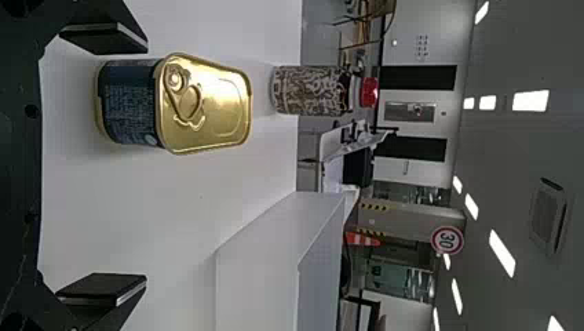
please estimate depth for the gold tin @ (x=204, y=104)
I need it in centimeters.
19.1 cm

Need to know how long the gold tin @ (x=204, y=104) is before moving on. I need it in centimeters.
10.8 cm

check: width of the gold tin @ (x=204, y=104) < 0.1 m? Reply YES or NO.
YES

